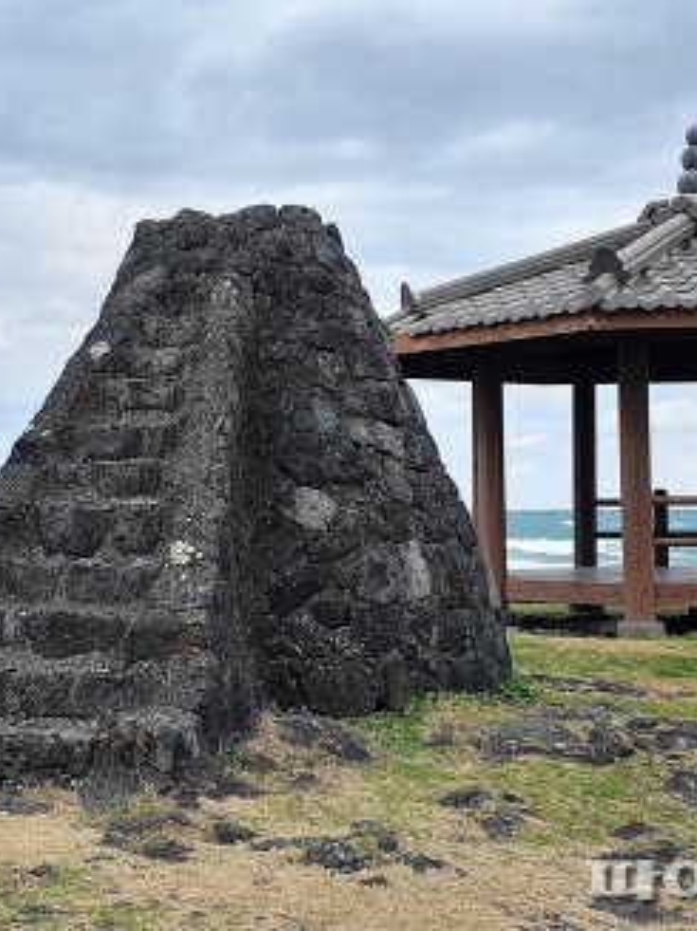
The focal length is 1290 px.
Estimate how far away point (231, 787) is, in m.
5.289
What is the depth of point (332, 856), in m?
4.547
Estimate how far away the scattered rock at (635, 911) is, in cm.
424.2
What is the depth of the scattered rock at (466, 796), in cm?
536.3
